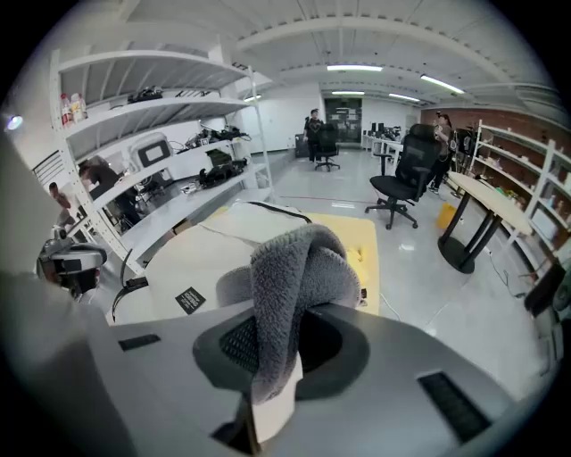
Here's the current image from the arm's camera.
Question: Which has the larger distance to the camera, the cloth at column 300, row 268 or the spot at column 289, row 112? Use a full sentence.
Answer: Of the cloth at column 300, row 268 and the spot at column 289, row 112, the one with the larger depth is the spot at column 289, row 112.

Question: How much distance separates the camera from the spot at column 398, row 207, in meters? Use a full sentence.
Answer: The spot at column 398, row 207 appears at a camera distance of 1.36 m.

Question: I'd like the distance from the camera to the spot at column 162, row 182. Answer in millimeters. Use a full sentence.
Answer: In camera coordinates, the spot at column 162, row 182 has a depth of 3707 mm.

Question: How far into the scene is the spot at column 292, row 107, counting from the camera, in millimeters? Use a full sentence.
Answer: Relative to the camera, the spot at column 292, row 107 sits at a depth of 3885 mm.

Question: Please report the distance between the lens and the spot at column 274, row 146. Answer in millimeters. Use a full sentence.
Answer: In camera coordinates, the spot at column 274, row 146 has a depth of 4971 mm.

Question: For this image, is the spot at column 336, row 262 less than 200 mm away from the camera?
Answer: Yes.

